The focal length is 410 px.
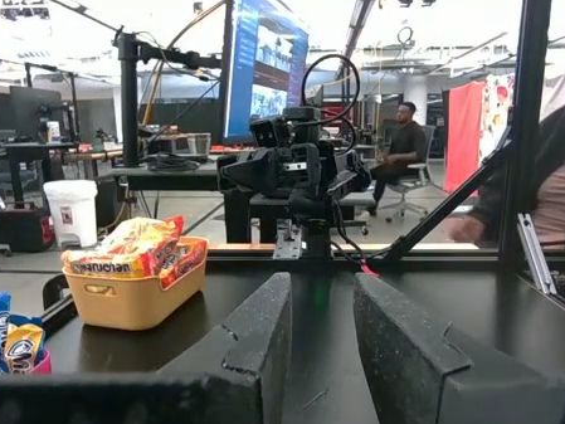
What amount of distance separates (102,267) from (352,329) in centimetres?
32.3

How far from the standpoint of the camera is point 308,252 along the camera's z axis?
0.762 metres

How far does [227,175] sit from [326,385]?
29.5cm

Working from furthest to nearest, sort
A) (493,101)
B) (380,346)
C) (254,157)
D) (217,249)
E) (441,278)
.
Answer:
1. (493,101)
2. (217,249)
3. (441,278)
4. (254,157)
5. (380,346)

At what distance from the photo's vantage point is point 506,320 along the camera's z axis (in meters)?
0.535

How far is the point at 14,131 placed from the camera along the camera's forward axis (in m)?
3.745

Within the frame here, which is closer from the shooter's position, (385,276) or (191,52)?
(385,276)

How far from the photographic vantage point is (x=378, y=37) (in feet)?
15.104

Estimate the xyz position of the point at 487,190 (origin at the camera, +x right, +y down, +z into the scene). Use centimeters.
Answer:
(40.2, -4.2, 79.3)

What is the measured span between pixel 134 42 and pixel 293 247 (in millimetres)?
775

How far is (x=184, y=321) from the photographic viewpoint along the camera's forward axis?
0.552 meters

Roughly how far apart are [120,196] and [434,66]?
4.377m

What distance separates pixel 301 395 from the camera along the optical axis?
392 millimetres

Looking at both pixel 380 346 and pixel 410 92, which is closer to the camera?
pixel 380 346

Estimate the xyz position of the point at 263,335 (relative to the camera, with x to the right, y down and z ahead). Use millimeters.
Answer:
(-3, 21, 70)

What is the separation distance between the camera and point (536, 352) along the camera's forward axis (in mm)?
455

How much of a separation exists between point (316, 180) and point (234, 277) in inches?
9.77

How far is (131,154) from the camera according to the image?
1.217 metres

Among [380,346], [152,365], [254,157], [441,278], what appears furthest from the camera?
[441,278]

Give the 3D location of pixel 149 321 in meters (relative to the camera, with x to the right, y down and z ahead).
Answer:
(-0.172, 0.142, 0.527)

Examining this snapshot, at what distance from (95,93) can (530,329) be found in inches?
203.41

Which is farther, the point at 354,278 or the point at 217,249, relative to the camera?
the point at 217,249

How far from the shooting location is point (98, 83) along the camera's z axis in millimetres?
4739
